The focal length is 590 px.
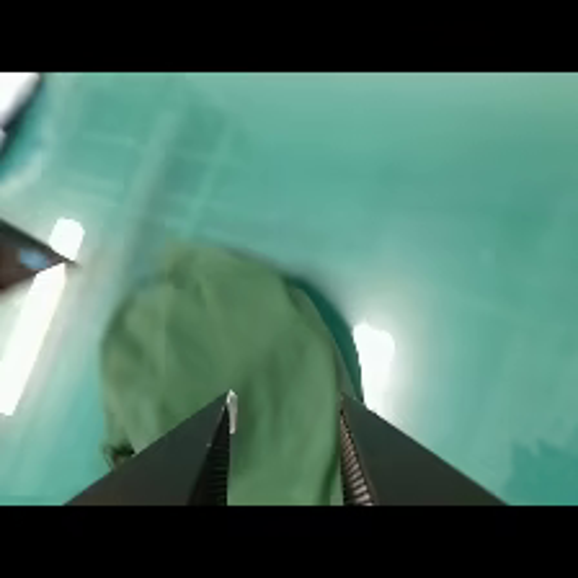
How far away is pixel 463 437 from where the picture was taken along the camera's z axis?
1.288ft

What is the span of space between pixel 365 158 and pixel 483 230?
111mm

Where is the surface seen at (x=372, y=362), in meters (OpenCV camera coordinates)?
(0.089, 0.030, 0.429)

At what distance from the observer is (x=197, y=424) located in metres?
0.142

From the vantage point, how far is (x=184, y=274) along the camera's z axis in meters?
0.487

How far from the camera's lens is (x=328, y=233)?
1.531 feet

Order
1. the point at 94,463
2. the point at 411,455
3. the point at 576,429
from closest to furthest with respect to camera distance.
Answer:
the point at 411,455, the point at 576,429, the point at 94,463

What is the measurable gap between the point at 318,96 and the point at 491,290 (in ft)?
0.729

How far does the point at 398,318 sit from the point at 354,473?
0.299m

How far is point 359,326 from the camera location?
44.0cm

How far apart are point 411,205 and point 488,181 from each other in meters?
0.055

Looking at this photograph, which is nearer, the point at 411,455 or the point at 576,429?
the point at 411,455

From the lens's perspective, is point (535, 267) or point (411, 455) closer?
point (411, 455)

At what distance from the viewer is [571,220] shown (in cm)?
38.6

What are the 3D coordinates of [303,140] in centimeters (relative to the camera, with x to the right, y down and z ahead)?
(4.4, -15.2, 49.7)

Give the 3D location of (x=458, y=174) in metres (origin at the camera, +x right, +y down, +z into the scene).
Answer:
(0.150, -0.107, 0.429)

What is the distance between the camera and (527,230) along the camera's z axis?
398 mm

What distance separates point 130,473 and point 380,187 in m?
0.385

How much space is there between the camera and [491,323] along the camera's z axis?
398 mm

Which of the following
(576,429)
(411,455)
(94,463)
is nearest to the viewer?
(411,455)

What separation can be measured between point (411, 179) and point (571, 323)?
0.153 meters

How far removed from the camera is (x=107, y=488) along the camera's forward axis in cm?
10.9
